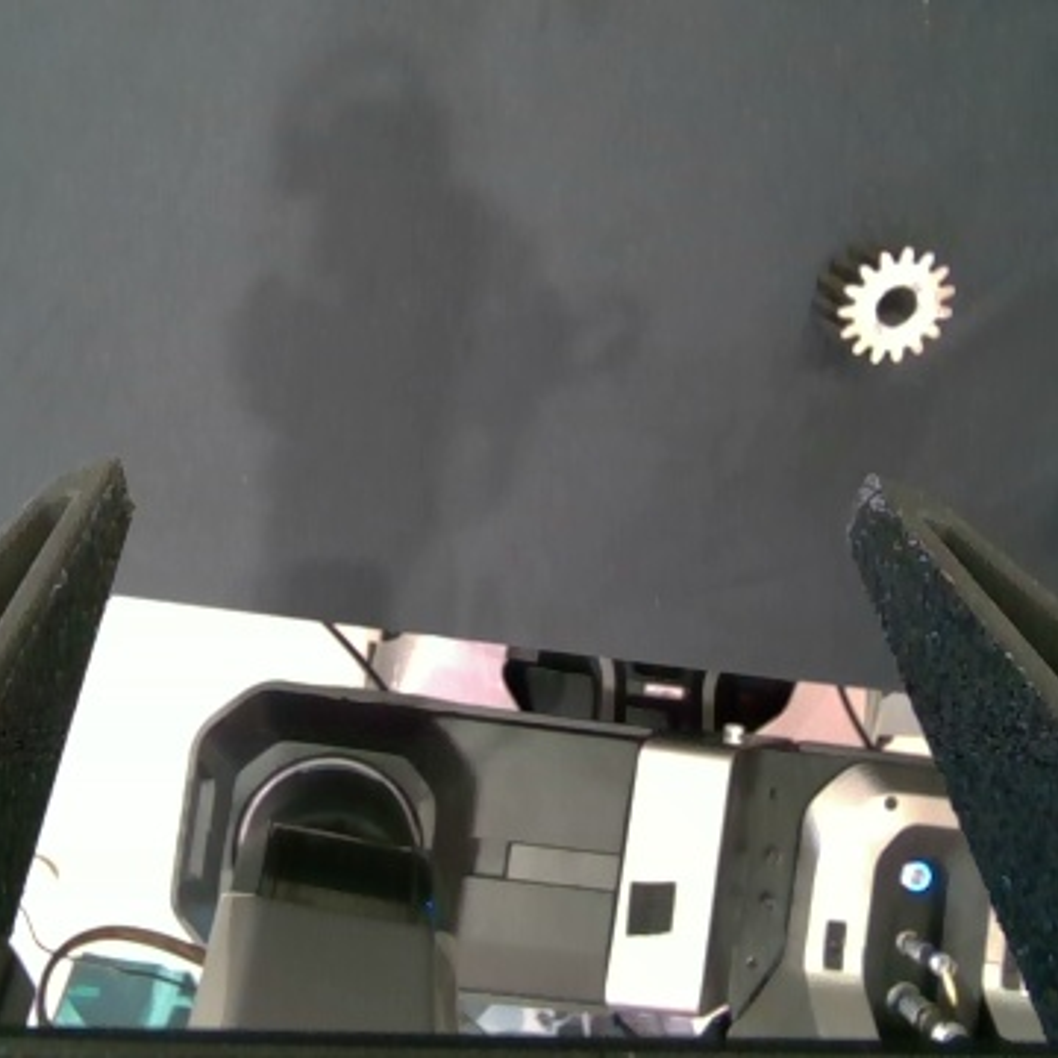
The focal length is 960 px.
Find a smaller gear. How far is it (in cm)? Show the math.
Position in the image: (886, 295)
Edge pixels: (881, 258), (897, 362)
Size in the image = sqrt((897 - 881)**2 + (362 - 258)**2) = 105 px
Real size ~ 4.0 cm
Depth = focal length * real size / size in the image = 960 * 4.0 / 105 = 36.6 cm
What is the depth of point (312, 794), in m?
0.46
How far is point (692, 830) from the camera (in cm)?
50.4
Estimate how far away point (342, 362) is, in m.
0.38
